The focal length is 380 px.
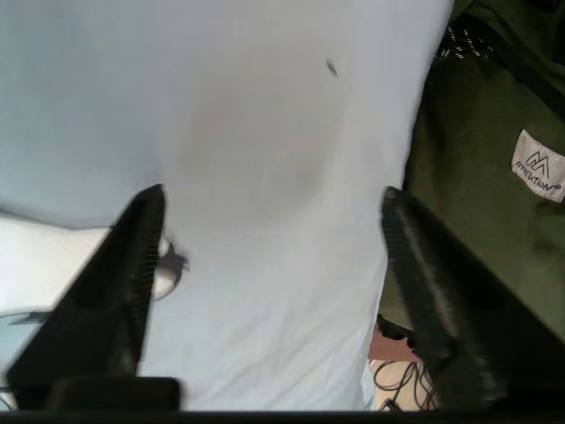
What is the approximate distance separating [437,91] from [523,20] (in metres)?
0.074

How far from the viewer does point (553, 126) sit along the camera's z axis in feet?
1.004

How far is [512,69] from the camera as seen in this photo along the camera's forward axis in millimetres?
309

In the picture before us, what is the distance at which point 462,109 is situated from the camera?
317 mm

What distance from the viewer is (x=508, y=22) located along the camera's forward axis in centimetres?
30.6

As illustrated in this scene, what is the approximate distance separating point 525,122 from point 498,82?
3.7cm

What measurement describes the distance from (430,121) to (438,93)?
0.023 metres

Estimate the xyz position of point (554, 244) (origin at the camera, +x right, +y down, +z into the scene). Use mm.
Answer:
(207, 25, 308)

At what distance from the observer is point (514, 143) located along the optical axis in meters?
0.310

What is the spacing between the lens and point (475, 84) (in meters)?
0.315

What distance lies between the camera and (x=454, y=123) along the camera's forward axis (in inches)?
12.54

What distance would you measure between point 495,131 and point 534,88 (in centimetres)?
4.1

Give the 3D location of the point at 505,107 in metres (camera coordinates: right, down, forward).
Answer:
(0.173, -0.081, 0.311)

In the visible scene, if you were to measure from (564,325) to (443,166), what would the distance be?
157mm

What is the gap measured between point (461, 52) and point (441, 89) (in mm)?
32

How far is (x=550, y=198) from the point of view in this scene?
30.7 cm

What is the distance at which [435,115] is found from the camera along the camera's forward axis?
324 millimetres

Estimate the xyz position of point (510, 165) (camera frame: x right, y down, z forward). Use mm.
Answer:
(175, -36, 310)
